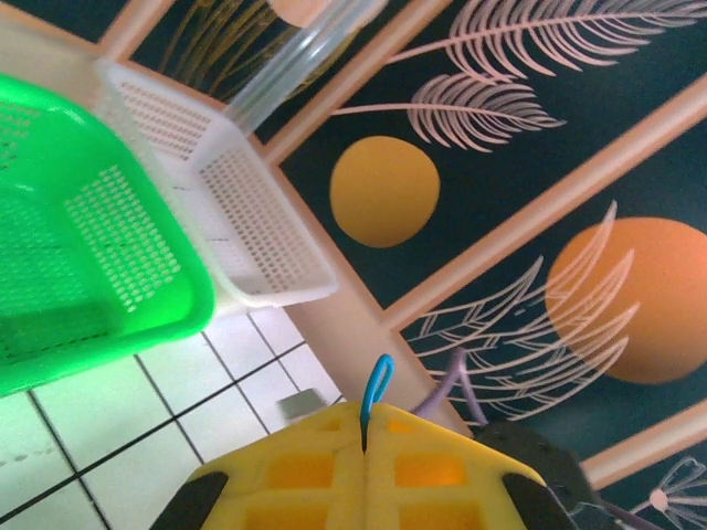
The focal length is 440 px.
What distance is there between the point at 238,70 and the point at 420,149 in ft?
1.007

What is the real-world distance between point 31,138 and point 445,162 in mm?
513

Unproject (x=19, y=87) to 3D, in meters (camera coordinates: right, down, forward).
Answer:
(-0.282, -0.152, 0.367)

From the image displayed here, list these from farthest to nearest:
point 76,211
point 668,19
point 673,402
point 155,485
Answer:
point 673,402 > point 668,19 > point 76,211 > point 155,485

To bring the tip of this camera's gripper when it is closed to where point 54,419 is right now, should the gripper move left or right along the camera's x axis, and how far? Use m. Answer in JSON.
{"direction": "left", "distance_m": 0.223}

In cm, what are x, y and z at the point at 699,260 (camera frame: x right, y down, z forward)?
(45.5, -1.0, 56.5)

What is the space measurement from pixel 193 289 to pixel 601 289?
1.758 feet

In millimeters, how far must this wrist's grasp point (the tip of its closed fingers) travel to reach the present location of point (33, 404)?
331

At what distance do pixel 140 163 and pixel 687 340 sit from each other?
70.6 centimetres

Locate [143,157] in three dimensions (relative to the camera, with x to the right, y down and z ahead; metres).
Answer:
(-0.217, -0.115, 0.453)

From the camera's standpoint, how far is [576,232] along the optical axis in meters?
0.611

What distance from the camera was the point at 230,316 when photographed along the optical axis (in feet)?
1.786

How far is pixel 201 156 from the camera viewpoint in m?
0.708

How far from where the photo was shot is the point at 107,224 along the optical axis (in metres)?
0.427

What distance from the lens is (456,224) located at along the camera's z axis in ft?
2.183

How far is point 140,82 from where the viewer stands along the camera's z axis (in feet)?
1.795

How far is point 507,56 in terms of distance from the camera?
0.621 metres

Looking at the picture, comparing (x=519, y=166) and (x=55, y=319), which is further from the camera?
(x=519, y=166)

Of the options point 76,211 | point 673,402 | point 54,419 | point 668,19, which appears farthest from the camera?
point 673,402

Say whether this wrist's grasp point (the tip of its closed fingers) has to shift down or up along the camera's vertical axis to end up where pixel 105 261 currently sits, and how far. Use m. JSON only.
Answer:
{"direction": "up", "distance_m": 0.040}

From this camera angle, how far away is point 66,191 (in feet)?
1.425

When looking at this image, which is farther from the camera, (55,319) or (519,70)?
(519,70)

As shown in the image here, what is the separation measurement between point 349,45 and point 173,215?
17.26 inches

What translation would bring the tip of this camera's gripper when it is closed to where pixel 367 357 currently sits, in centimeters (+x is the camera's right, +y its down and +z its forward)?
(2.5, 11.5, 63.3)

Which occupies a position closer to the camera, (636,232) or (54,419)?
(54,419)

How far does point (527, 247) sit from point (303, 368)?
1.213 feet

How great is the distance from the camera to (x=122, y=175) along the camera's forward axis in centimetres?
42.8
